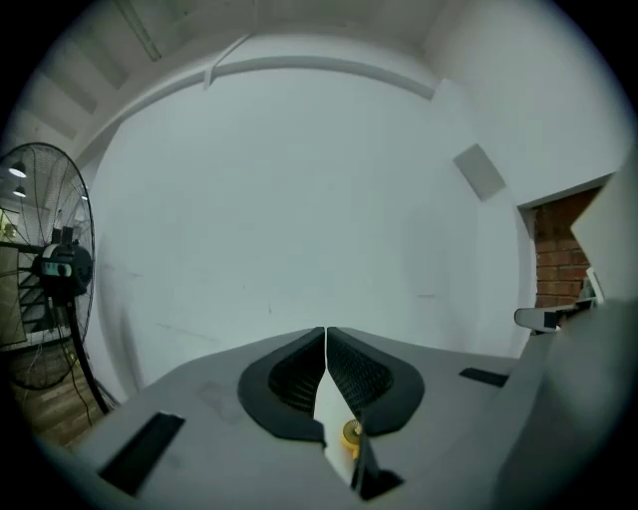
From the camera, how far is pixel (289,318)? 36.5 centimeters.
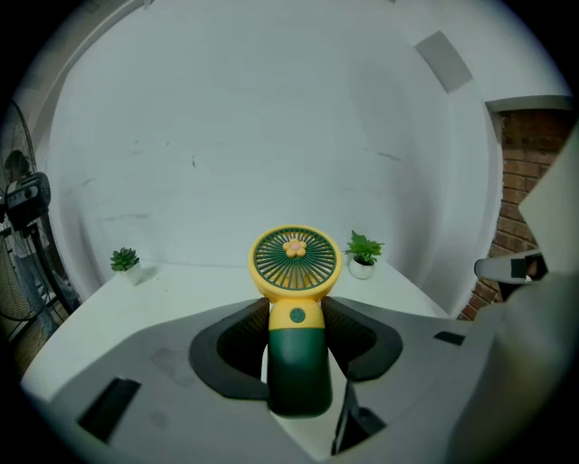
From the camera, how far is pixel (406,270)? 38.8 centimeters.
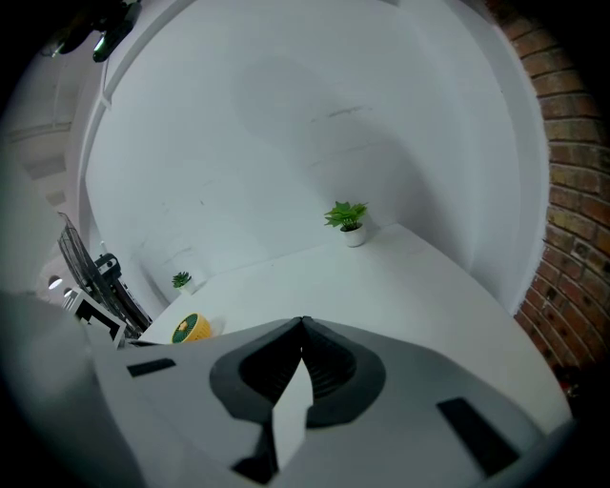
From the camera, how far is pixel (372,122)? 25.3 centimeters.
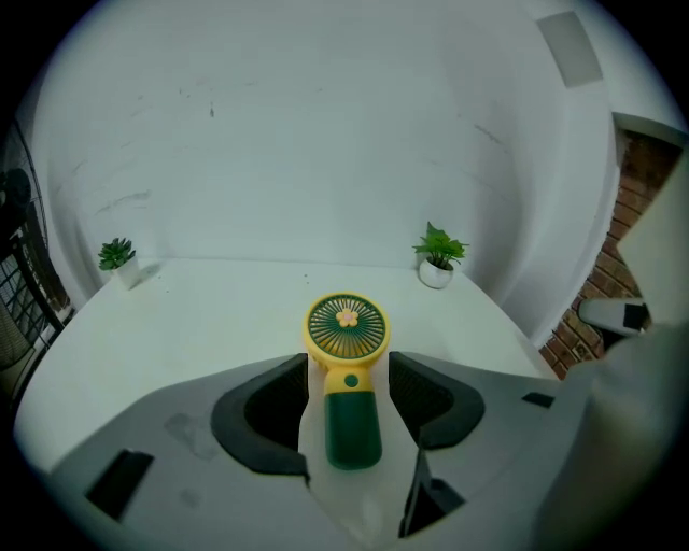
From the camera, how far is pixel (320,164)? 20.5 centimeters.
